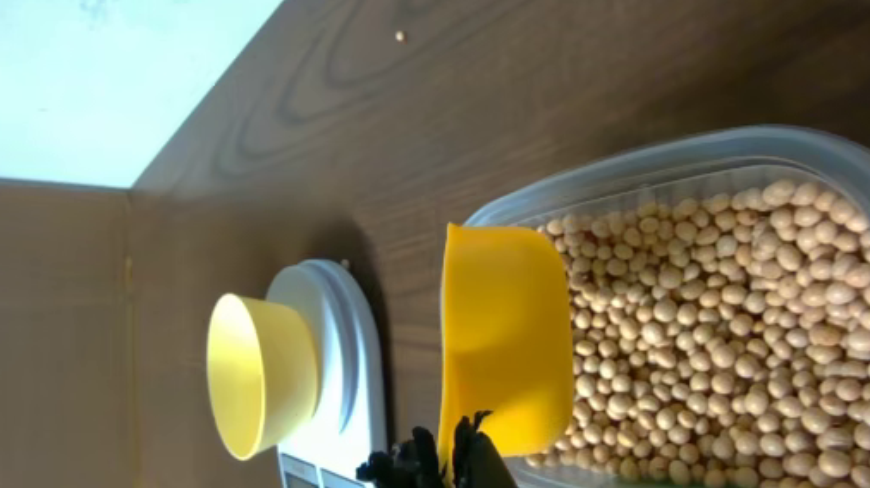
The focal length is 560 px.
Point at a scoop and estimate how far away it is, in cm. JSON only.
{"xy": [506, 291], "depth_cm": 13.3}
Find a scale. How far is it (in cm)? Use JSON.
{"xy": [329, 445], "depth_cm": 41.9}
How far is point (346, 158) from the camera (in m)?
0.440
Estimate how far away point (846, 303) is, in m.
0.148
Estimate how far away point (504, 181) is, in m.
0.308
